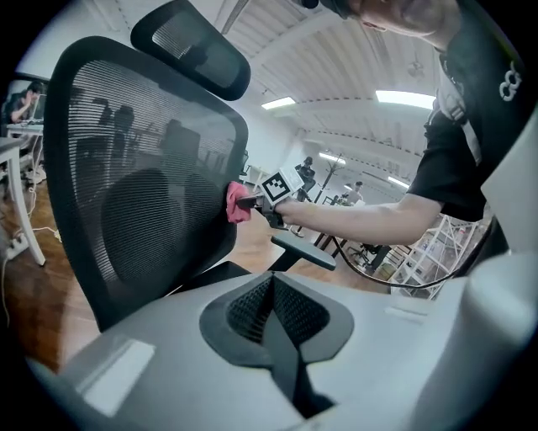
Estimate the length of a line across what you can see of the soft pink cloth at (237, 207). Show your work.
True size ≈ 12.3 cm
Endpoints: (236, 181), (239, 223)
Size in pixels = √((239 - 236)² + (223 - 181)²) = 42 px
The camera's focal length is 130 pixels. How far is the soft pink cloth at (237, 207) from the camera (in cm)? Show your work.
Depth = focal length · true size / size in pixels = 130 · 12.3 / 42 = 38.1 cm
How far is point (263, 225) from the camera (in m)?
2.04
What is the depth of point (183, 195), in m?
0.23
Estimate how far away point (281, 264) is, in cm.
44.2
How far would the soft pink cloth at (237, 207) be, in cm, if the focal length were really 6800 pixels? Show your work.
Depth = focal length · true size / size in pixels = 6800 · 12.3 / 42 = 1991.4 cm
